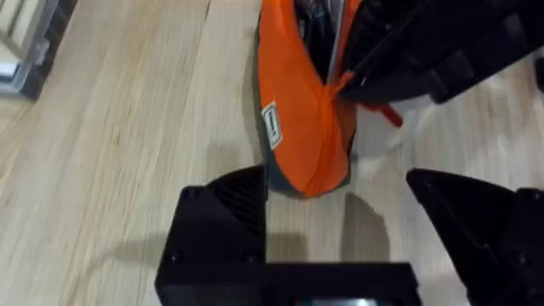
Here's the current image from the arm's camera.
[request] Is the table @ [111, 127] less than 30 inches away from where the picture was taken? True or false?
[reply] true
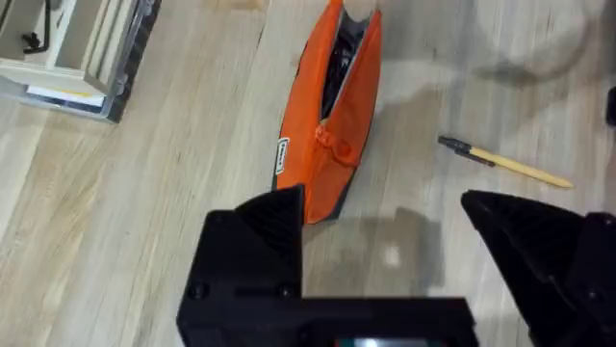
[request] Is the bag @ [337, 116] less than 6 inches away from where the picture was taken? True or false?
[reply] false
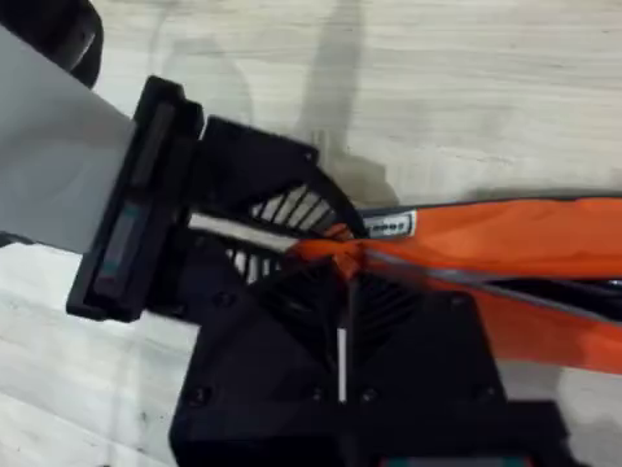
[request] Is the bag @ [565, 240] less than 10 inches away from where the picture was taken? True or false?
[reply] true
